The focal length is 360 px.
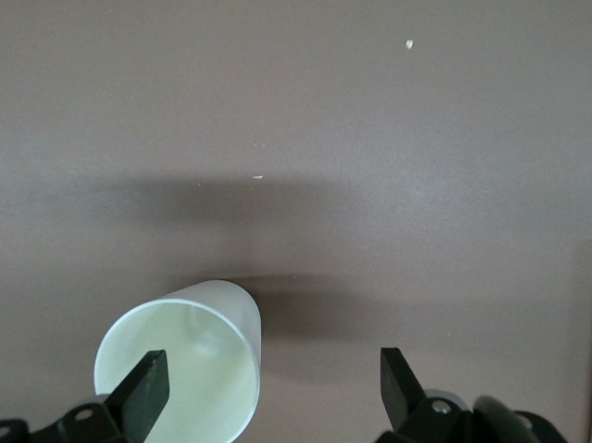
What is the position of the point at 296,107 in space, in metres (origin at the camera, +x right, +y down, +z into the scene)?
(0.001, -0.073, 0.230)

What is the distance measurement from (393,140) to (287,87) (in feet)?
0.248

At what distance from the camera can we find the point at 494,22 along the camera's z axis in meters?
0.221

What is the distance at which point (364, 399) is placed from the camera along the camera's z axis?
0.788ft

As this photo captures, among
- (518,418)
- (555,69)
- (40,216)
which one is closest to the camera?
(518,418)

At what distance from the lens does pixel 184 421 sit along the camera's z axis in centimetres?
18.7

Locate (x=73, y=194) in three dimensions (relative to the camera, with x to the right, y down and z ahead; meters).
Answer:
(-0.149, -0.018, 0.241)

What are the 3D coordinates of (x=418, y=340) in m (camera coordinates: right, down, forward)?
(0.080, 0.078, 0.236)

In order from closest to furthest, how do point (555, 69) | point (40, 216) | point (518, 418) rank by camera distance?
point (518, 418)
point (555, 69)
point (40, 216)

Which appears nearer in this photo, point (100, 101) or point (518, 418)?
point (518, 418)

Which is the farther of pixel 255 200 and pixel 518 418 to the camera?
pixel 255 200

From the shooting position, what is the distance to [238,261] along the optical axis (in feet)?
0.782

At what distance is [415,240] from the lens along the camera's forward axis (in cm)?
23.2

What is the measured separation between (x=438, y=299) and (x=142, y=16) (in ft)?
0.870

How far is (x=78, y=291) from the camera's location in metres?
0.245

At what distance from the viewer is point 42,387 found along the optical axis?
9.86 inches

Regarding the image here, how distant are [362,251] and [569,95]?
16.1cm

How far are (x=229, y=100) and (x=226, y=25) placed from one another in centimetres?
4.7

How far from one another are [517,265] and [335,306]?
0.121m

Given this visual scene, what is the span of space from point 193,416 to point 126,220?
5.12 inches

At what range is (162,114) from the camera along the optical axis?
0.234 m

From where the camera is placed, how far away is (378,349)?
0.780ft
